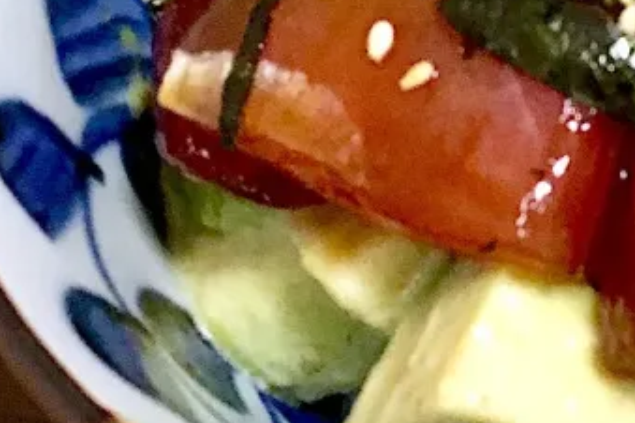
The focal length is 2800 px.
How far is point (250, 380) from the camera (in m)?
0.226
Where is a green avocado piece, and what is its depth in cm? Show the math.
Position in the image: (263, 294)
Opposite edges: (165, 171), (349, 390)
Size in the image = √((349 − 165)² + (390 − 171)²) = 286 px
Physical size ≈ 2.3 cm
Depth = focal length × physical size ÷ size in the image = 2800 × 2.3 ÷ 286 = 22.5 cm
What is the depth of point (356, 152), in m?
0.211
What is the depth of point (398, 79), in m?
0.212
